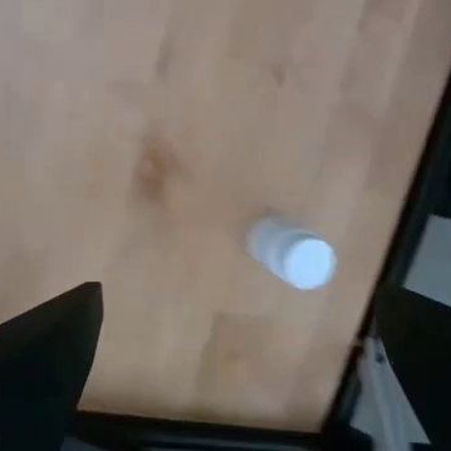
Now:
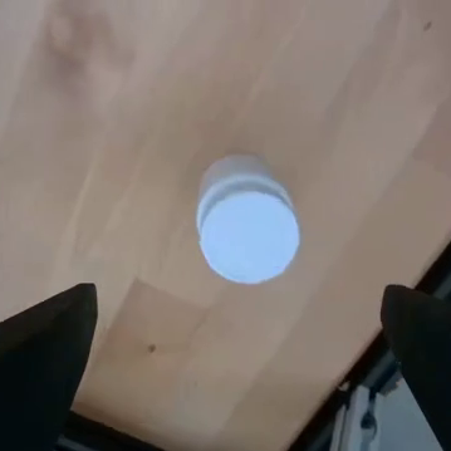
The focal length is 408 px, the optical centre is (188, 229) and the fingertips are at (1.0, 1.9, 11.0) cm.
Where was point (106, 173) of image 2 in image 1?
[186, 251]
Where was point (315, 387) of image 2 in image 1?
[340, 348]
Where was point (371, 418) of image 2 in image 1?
[380, 356]
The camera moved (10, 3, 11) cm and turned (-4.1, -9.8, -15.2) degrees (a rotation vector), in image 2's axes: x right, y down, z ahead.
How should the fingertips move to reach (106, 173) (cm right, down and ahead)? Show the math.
Same point in image 1: (186, 251)
Lens distortion: small
Corrected for the turn = (186, 251) rotated by (4.1, 9.8, 15.2) degrees = (254, 230)
Disparity in x = 254 - 106 = 148 px
Pixels from centre = 254 - 188 = 66 px
Depth = (focal length * move right - pixels from centre * move ahead) / disparity = (408 * 10 - 66 * 11) / 148 = (4080 - 726) / 148 = 3354 / 148 = 22.7 cm
Right of the camera = (x - centre x) * depth / focal length = (106 - 188) * 22.7 / 408 = -4.6 cm
Down from the camera = (y - centre y) * depth / focal length = (173 - 229) * 22.7 / 408 = -3.1 cm
From the fingertips = (right, down, depth) - fingertips = (-4.6, -3.1, 22.7) - (1.0, 1.9, 11.0) = (-5.6, -5.0, 11.7) cm
Between the fingers? no
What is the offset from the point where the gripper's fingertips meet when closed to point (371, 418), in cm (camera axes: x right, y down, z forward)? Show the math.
Same point in image 1: (380, 356)
Lens distortion: small
Corrected for the turn = (380, 356) rotated by (4.1, 9.8, 15.2) degrees = (426, 393)
Disparity in x = 426 - 371 = 55 px
Pixels from centre = 426 - 188 = 238 px
Depth = (focal length * move right - pixels from centre * move ahead) / disparity = (408 * 10 - 238 * 11) / 55 = (4080 - 2618) / 55 = 1462 / 55 = 26.6 cm
Right of the camera: about 12.0 cm
Down from the camera: about 12.4 cm
From the fingertips = (right, down, depth) - fingertips = (12.0, 12.4, 26.6) - (1.0, 1.9, 11.0) = (11.0, 10.5, 15.6) cm
Between the fingers? no
